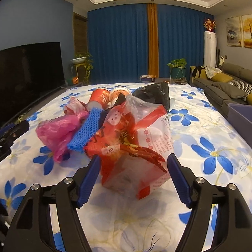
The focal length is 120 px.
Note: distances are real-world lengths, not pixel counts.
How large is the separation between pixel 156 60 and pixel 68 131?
3.293m

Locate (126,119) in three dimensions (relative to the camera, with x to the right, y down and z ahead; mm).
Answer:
(0, -7, 137)

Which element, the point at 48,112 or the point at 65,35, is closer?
the point at 48,112

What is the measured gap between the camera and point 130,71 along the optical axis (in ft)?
10.241

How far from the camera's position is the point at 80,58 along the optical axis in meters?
2.013

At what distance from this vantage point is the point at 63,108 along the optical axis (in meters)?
0.454

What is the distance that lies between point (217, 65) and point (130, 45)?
2.449m

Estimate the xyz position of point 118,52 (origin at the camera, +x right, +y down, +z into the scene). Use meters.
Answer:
(-0.237, -2.022, 2.874)

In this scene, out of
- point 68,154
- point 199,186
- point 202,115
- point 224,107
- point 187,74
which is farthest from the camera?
point 187,74

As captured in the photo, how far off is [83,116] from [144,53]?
126.97 inches

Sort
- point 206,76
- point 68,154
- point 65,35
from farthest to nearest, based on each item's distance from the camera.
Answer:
point 206,76 > point 65,35 > point 68,154

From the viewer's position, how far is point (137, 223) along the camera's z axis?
11.7 centimetres

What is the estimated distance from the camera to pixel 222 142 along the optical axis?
220 mm

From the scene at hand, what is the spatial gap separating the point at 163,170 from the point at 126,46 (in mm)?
3433

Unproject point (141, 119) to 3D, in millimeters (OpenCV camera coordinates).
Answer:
(18, -8, 135)

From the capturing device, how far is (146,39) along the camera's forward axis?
8.423 ft

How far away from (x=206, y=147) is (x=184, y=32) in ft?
11.591

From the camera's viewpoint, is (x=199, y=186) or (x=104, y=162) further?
(x=104, y=162)

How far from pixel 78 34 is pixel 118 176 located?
3.492 meters

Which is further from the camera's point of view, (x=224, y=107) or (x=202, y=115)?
(x=224, y=107)

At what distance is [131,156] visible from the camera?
116mm

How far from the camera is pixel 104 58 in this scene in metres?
3.022

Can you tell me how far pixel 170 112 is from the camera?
0.357 meters
